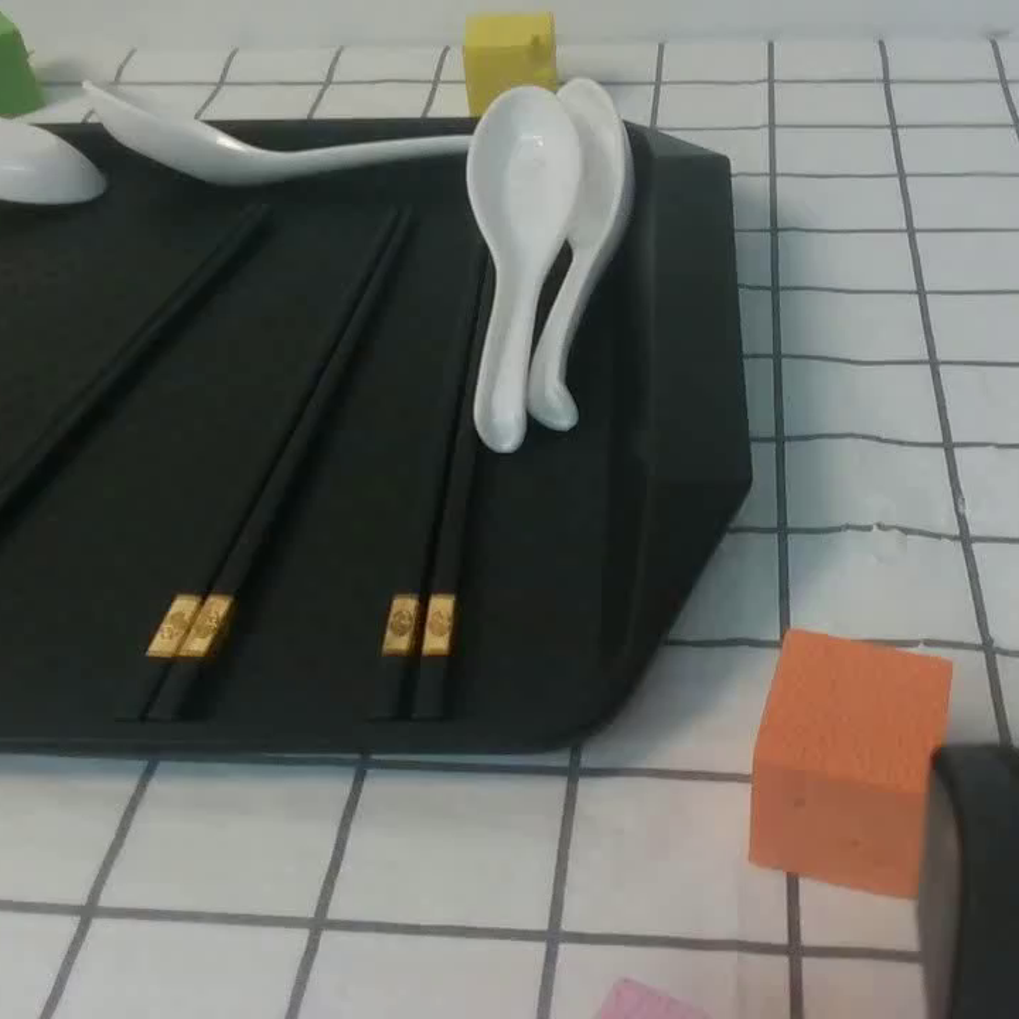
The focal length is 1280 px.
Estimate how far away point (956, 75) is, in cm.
51.4
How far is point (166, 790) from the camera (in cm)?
27.3
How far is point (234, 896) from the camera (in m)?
0.253
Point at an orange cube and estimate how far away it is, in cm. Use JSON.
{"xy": [849, 763], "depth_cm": 23.2}
